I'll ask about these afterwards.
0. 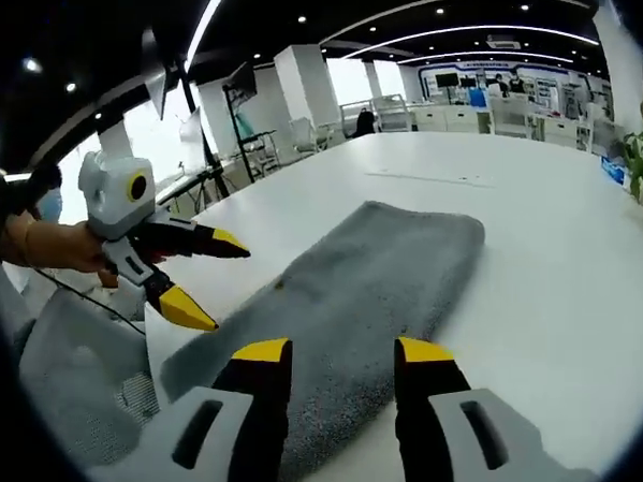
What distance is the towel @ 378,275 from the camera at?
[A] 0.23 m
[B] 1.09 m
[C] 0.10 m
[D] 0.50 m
A
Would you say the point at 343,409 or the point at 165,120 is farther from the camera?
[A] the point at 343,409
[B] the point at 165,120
B
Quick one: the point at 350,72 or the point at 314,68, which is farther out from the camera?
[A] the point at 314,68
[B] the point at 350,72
B
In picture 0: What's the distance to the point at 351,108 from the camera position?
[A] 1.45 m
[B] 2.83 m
B
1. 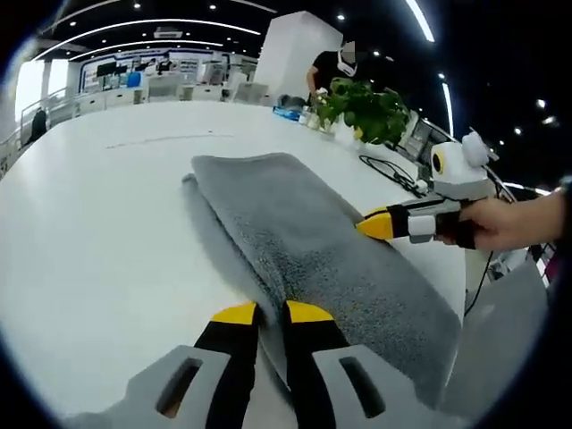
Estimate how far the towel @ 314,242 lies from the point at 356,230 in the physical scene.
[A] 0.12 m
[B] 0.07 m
B
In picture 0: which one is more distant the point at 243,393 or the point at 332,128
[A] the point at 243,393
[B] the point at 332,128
B
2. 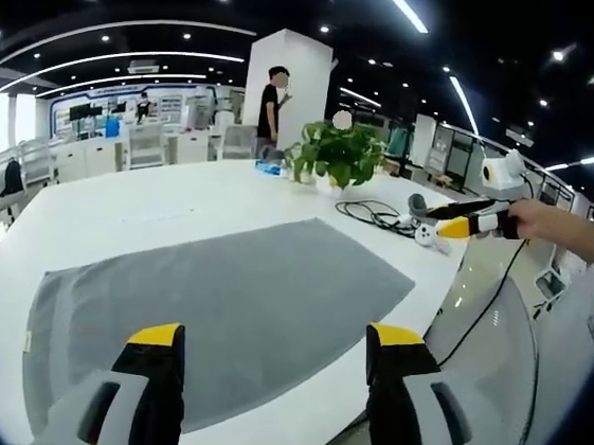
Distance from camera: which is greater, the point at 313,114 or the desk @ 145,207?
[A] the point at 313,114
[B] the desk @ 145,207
A
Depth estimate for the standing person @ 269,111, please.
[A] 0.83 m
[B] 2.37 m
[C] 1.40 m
B
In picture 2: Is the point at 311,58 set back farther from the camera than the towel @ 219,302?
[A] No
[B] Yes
B
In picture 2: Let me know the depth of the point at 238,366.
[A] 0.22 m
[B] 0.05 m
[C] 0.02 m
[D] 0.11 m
A
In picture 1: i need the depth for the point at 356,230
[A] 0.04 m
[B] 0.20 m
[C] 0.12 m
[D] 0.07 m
B
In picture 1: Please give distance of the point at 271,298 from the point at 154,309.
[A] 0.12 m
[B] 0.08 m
B
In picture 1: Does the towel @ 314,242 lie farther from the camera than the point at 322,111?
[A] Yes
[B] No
B
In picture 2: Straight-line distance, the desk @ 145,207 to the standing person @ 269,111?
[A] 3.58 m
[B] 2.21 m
B
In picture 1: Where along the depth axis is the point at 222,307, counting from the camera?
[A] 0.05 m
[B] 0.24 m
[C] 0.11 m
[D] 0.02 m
C
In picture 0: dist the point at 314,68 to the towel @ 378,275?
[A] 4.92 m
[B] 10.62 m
A
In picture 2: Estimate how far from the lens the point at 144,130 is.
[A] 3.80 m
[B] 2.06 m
B
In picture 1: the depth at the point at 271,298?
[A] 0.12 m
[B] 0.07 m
A
